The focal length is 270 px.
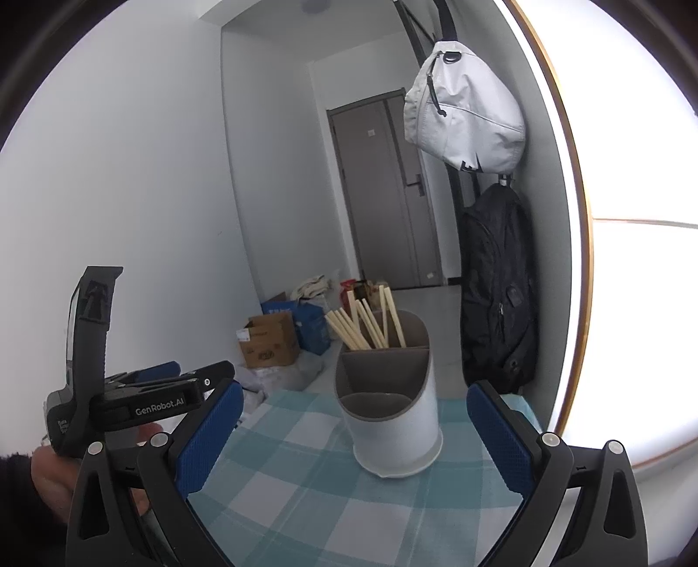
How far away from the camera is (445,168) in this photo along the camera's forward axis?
2170 millimetres

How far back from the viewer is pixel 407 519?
209 millimetres

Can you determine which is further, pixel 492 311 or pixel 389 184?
pixel 389 184

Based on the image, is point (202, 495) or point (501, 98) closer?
point (202, 495)

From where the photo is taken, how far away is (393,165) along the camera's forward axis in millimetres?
2342

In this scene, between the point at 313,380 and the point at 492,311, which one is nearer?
the point at 492,311

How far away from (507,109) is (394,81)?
2.52 m

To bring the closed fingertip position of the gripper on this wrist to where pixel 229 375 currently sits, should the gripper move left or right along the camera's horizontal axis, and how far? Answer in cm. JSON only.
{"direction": "left", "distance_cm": 10.8}

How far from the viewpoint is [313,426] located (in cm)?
39.5

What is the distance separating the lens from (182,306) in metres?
1.02

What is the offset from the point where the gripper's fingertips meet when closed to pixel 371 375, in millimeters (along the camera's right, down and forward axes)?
(16, 49, 180)

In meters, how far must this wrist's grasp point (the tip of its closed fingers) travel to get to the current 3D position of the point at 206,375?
0.12

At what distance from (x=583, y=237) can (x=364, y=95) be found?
9.088ft

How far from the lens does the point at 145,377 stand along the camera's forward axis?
0.19 metres

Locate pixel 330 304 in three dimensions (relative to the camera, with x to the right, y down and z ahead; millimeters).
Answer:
(-174, 8, 1721)

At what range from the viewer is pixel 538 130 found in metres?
0.26

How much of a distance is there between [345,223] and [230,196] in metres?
1.51

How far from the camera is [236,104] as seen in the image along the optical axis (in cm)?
128.0

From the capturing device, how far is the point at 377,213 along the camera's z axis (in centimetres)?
258.0

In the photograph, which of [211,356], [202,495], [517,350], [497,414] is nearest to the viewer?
[497,414]

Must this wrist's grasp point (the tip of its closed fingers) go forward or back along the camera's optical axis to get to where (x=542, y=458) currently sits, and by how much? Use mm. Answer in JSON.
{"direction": "back", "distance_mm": 73}

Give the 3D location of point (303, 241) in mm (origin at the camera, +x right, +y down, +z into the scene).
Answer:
(-415, -476, 2029)

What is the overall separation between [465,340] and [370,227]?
7.485 feet

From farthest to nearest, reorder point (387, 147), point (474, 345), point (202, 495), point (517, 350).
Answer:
point (387, 147) > point (474, 345) > point (517, 350) > point (202, 495)

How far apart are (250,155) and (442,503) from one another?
1879mm

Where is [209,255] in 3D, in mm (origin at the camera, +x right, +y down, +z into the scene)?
(-734, -235, 1181)

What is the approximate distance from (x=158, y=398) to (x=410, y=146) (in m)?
2.67
